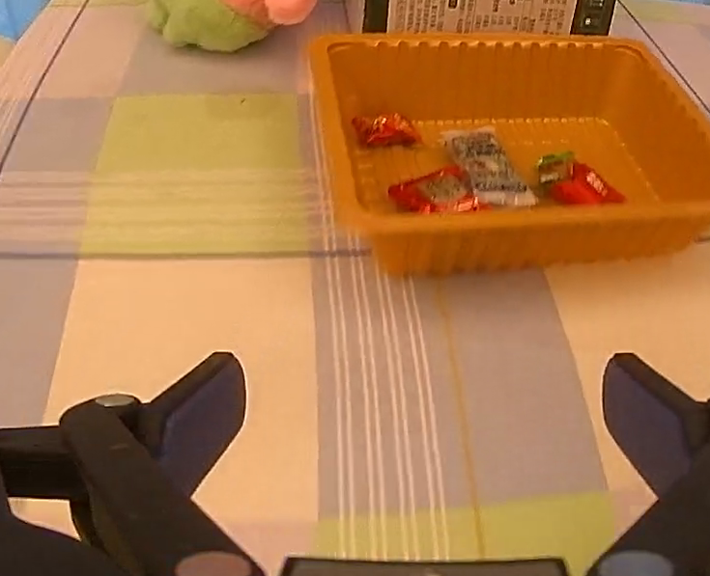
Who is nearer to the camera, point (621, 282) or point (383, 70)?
point (621, 282)
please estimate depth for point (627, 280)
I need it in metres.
0.449 m
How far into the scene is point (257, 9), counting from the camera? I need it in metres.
0.555 m
